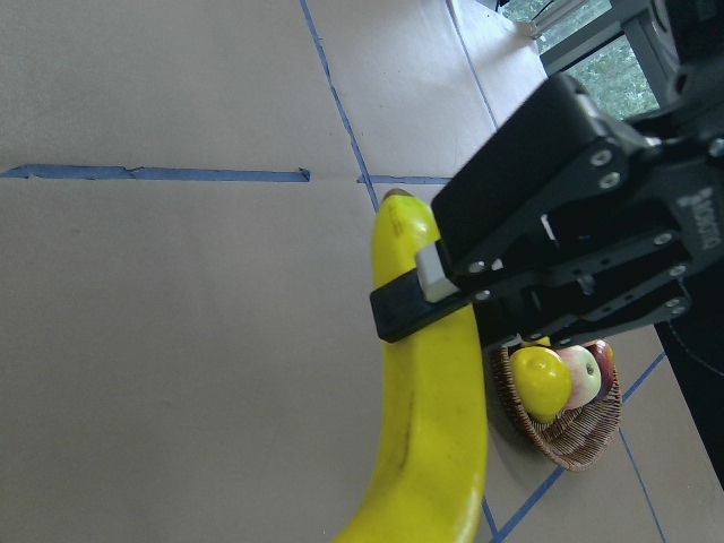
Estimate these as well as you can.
Relative to the camera, is pixel <51, 454> nearer than pixel <462, 518>?
No.
Relative to the camera, is pixel <265, 132> nearer than pixel <108, 44>?
No.
Relative to the camera, is pixel <261, 377> nearer than pixel <75, 438>?
No.
Depth to pixel <347, 437>, please. Roughly is fine.
About 44 cm.
I'd like to know the distance between pixel <51, 454> and pixel <265, 132>. Roughly is fine.
About 32 cm.
